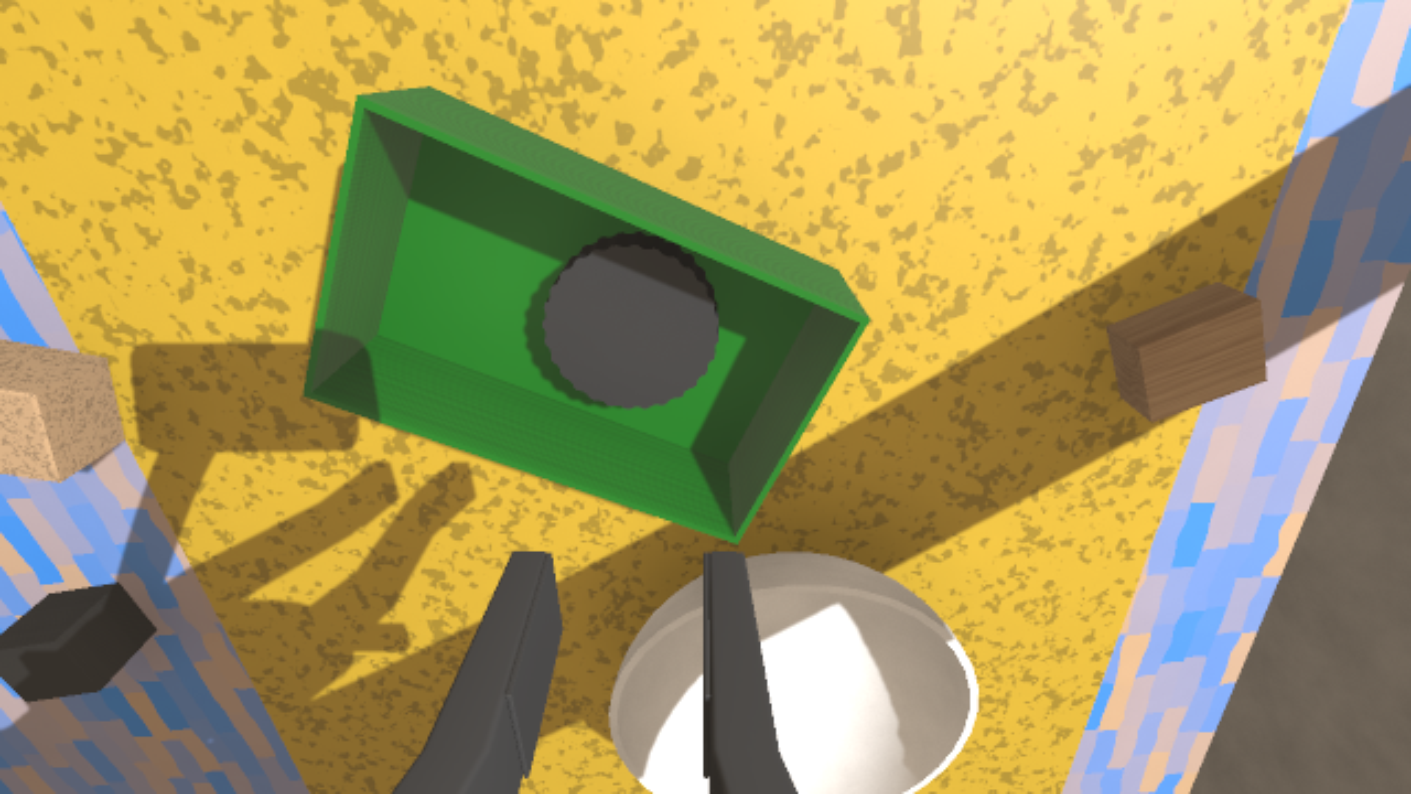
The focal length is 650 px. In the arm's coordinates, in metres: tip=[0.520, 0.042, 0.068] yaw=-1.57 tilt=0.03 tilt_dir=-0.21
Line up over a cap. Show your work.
Cap: at (631, 320)
Spot straight below the gripper: (663, 315)
Offset right in the image ≈ -0.010 m
Offset up in the image ≈ -0.002 m
Image right, in the arm's axes = (cos(yaw), sin(yaw)) = (cos(-1.57), sin(-1.57)) = (0.001, -1.000)
Image up, in the arm's axes = (-sin(yaw), cos(yaw)) = (1.000, 0.001)
Move = offset right × image right + offset up × image up = -0.010 × (0.001, -1.000) + (-0.002) × (1.000, 0.001) = (-0.002, 0.010) m
Goal = tip + move = (0.520, 0.042) + (-0.002, 0.010) = (0.518, 0.052) m
Length of the move = √((-0.002)² + 0.010²) = 0.010 m
Already lined up (within 0.02 m)? 0.010 < 0.02, so yes
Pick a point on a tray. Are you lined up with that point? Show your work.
Tray: at (483, 276)
Spot straight below the gripper: (663, 315)
Offset right in the image ≈ -0.058 m
Offset up in the image ≈ 0.007 m
Image right, in the arm's axes = (cos(yaw), sin(yaw)) = (cos(-1.57), sin(-1.57)) = (0.001, -1.000)
Image up, in the arm's axes = (-sin(yaw), cos(yaw)) = (1.000, 0.001)
Move = offset right × image right + offset up × image up = -0.058 × (0.001, -1.000) + 0.007 × (1.000, 0.001) = (0.007, 0.058) m
Goal = tip + move = (0.520, 0.042) + (0.007, 0.058) = (0.527, 0.100) m
Length of the move = √(0.007² + 0.058²) = 0.058 m
Lined up (within 0.02 m)? 0.058 ≥ 0.02, so no
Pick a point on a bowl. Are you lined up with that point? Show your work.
Bowl: at (825, 682)
Spot straight below the gripper: (663, 315)
Offset right in the image ≈ 0.069 m
Offset up in the image ≈ -0.181 m
Image right, in the arm's axes = (cos(yaw), sin(yaw)) = (cos(-1.57), sin(-1.57)) = (0.001, -1.000)
Image up, in the arm's axes = (-sin(yaw), cos(yaw)) = (1.000, 0.001)
Move = offset right × image right + offset up × image up = 0.069 × (0.001, -1.000) + (-0.181) × (1.000, 0.001) = (-0.181, -0.069) m
Goal = tip + move = (0.520, 0.042) + (-0.181, -0.069) = (0.339, -0.027) m
Length of the move = √((-0.181)² + (-0.069)²) = 0.194 m
Lined up (within 0.02 m)? 0.194 ≥ 0.02, so no
